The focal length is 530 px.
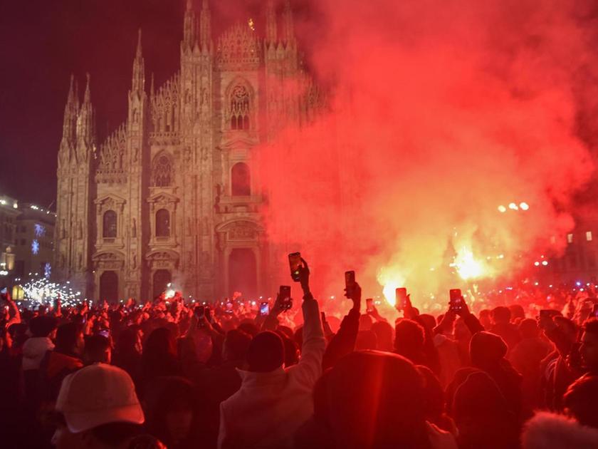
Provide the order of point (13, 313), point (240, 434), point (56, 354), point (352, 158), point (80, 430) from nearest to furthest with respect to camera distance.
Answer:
point (80, 430) < point (240, 434) < point (56, 354) < point (13, 313) < point (352, 158)

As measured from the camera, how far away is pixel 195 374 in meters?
4.79

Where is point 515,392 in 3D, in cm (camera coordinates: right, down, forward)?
(168, 130, 417)

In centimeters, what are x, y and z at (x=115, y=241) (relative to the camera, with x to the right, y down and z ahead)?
(-1292, 123, 3679)

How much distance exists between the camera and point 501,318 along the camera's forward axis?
6.71 metres

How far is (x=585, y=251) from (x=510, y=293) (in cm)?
4471

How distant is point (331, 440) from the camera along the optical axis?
80.9 inches

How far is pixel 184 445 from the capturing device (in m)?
3.40

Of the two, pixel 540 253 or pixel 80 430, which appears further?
pixel 540 253

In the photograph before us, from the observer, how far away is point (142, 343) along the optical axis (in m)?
8.21

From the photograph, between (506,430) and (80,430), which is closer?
(80,430)

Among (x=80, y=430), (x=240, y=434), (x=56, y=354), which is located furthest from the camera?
(x=56, y=354)

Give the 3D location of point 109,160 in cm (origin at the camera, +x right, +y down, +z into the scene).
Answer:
(-1365, -460, 3766)

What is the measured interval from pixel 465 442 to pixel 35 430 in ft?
12.4

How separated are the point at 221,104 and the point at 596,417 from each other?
37886mm

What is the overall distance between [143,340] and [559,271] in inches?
2656

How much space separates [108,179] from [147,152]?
3359mm

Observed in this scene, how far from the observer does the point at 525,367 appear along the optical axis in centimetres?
574

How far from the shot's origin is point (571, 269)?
65.4 m

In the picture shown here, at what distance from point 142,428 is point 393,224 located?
33.2 metres

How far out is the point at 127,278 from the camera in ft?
118

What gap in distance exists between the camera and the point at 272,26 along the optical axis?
125 ft

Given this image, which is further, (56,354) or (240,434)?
(56,354)
